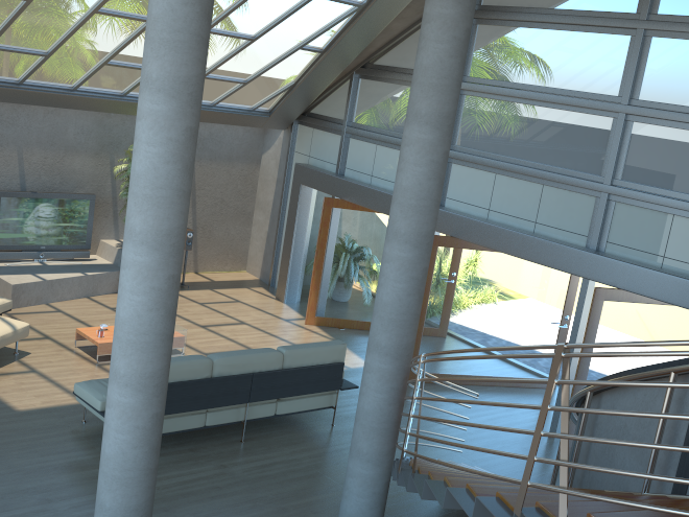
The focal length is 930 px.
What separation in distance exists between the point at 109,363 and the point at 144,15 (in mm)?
4161

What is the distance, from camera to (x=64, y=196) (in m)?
13.9

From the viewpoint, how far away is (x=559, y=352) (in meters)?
3.86

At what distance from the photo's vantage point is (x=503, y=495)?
14.6 feet

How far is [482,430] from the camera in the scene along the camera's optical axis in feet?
35.3

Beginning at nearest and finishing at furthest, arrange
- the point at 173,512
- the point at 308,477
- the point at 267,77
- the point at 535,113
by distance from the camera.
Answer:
the point at 173,512 < the point at 308,477 < the point at 535,113 < the point at 267,77

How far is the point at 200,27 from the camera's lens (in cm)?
546

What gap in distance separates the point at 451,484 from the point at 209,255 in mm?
11786

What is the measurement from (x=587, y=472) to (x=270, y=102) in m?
9.69

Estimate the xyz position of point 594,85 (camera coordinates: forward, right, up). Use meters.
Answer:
(10.52, 2.81, 1.95)

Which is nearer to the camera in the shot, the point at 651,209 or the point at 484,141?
the point at 651,209

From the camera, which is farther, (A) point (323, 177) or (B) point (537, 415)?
(A) point (323, 177)

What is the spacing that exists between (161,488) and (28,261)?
678 cm

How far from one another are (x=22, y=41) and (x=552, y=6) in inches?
248

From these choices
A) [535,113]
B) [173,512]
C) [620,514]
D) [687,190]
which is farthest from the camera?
[535,113]

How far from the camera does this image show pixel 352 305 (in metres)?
14.2

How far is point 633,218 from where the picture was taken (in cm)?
1017

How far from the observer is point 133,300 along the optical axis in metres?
5.70

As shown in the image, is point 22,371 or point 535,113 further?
point 535,113

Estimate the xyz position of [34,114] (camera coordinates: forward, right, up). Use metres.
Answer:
(13.69, -4.58, 2.13)

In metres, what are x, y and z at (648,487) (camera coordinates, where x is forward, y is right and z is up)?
(5.11, 1.68, -1.27)

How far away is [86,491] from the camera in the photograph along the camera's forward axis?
306 inches

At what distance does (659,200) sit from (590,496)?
6872 mm
